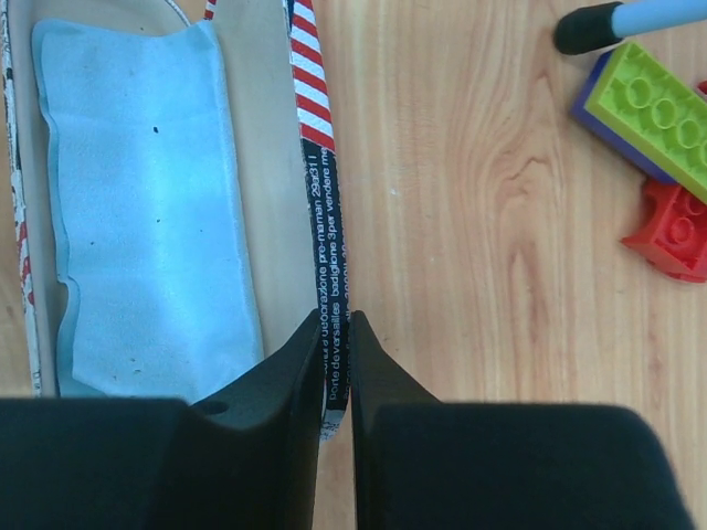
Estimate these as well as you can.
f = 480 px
### For this image, determine the depth of the spot at (179, 135). [inches] Answer in JSON.
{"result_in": 6.7}

### Is the spot at (435, 297) in excess of 20 in from the lens? Answer in JSON.
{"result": false}

### Depth-wise, the spot at (12, 332) or the spot at (331, 188): which comes first? Answer in JSON.
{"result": "spot at (331, 188)"}

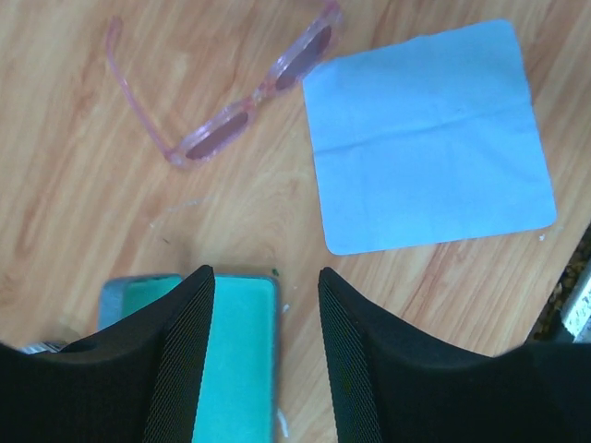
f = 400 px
### For this image, determine the depth of the spot at (223, 234). [inches] Answer in JSON.
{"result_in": 11.3}

### Is the spot at (290, 386) in excess of 5.1 in from the lens? Answer in JSON.
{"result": true}

### Depth-wise, the spot at (89, 246) or the spot at (2, 413): which comes first? Answer in JSON.
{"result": "spot at (2, 413)"}

